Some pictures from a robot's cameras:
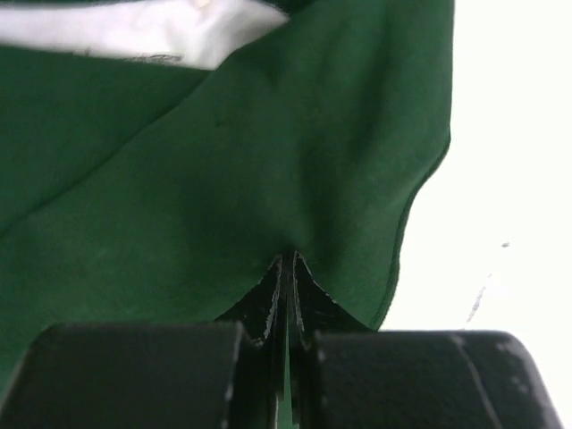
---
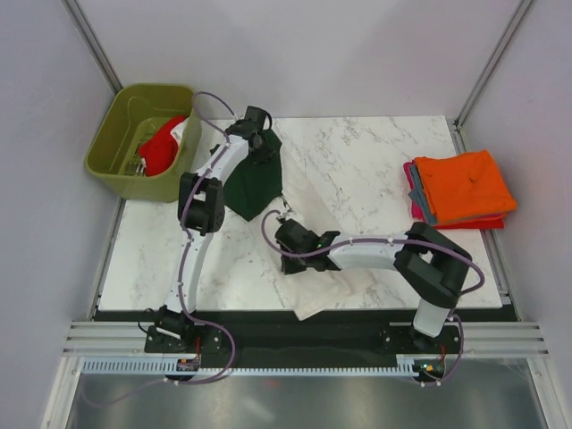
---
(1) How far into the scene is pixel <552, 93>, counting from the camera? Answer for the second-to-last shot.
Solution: Somewhere near 16.9 cm.
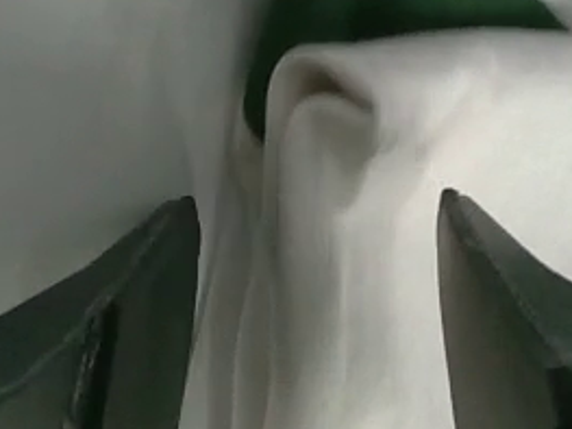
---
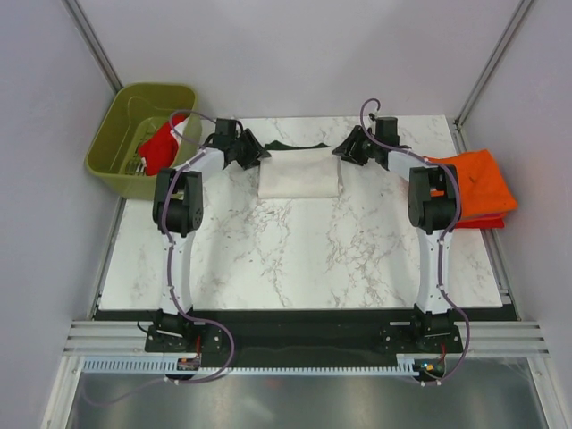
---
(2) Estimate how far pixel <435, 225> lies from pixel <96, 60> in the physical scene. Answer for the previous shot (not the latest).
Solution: About 7.0 cm, straight-line.
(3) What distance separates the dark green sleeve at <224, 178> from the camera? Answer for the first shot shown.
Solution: About 14.8 cm from the camera.
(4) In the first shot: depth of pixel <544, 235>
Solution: The camera is 20.4 cm from pixel <544, 235>.
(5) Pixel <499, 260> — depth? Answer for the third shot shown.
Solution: Approximately 11.2 cm.
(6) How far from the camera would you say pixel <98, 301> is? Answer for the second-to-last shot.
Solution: Looks like 9.9 cm.
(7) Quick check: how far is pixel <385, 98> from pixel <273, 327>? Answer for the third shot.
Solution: The distance is about 4.3 cm.
